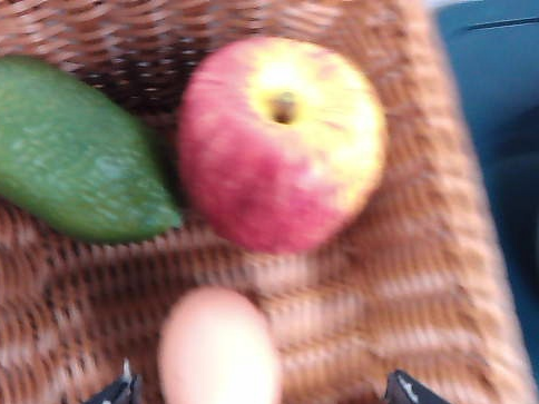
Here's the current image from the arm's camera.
Input: Is the width of the red apple under 30 mm? Yes or no?
Output: no
Input: Moving the avocado toward the egg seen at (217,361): up or down, as seen in the picture?
Output: down
Input: What displacement of the red apple seen at (282,132), in camera-frame left/right, up/down and forward/back, would make it coincide with the egg seen at (217,361)? [millimeters]
Output: left by 22, down by 73, forward by 24
